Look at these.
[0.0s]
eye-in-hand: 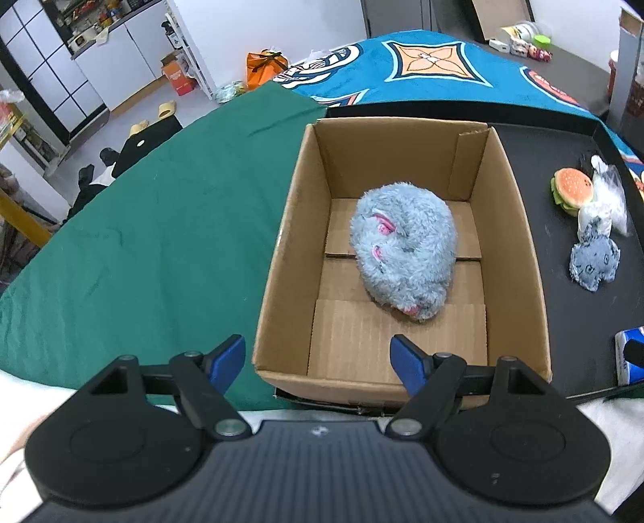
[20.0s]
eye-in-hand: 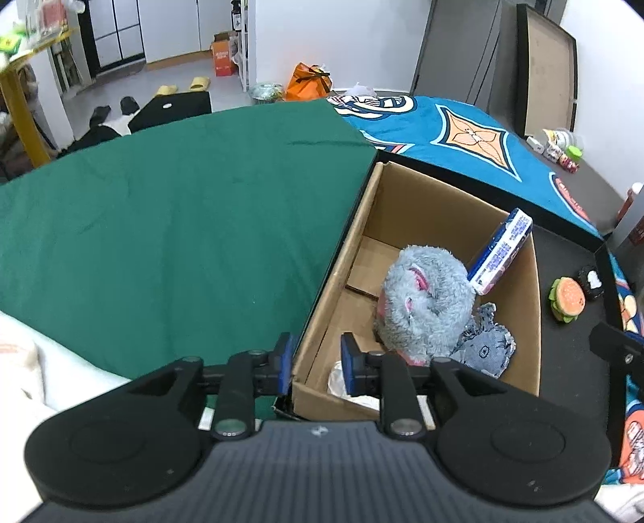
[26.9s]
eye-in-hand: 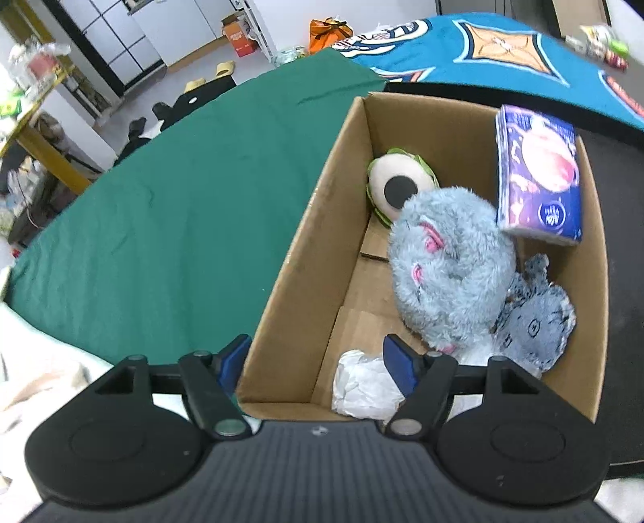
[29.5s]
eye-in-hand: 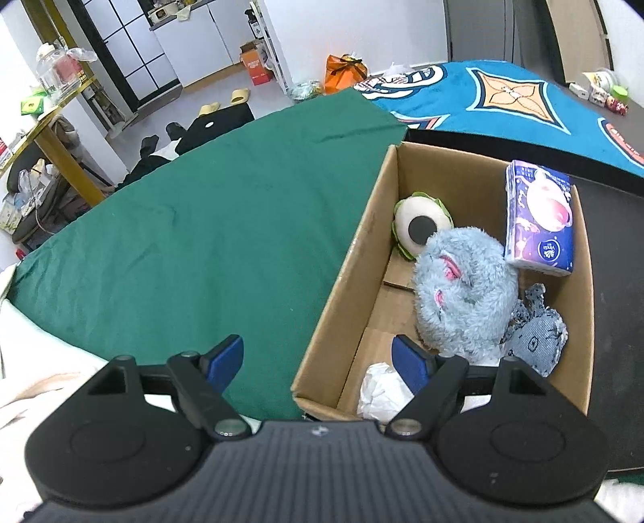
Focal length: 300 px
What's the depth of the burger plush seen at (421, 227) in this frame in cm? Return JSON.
{"answer_cm": 21.9}
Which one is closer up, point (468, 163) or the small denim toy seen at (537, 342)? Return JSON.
{"answer": "small denim toy seen at (537, 342)"}
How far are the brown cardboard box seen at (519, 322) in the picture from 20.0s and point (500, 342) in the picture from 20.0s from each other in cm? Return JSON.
{"answer_cm": 2.1}
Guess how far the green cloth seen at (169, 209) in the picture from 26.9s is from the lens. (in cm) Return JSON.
{"answer_cm": 34.5}
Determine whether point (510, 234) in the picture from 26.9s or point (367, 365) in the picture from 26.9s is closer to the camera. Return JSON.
{"answer": "point (510, 234) in the picture from 26.9s"}
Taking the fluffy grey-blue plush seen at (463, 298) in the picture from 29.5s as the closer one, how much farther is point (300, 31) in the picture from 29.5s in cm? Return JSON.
{"answer_cm": 85.1}
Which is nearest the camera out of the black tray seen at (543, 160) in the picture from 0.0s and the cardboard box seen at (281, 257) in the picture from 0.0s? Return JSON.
{"answer": "cardboard box"}
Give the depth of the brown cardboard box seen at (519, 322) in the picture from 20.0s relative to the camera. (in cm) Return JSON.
{"answer_cm": 18.1}
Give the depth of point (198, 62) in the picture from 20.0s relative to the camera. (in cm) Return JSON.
{"answer_cm": 178.0}
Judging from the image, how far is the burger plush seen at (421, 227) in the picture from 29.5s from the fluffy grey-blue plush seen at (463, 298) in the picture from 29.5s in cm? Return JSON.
{"answer_cm": 7.2}
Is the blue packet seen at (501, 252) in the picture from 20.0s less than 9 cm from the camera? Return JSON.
{"answer": false}
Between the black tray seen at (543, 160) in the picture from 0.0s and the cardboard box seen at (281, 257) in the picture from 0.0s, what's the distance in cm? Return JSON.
{"answer_cm": 32.6}
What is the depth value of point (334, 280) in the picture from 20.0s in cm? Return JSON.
{"answer_cm": 16.5}
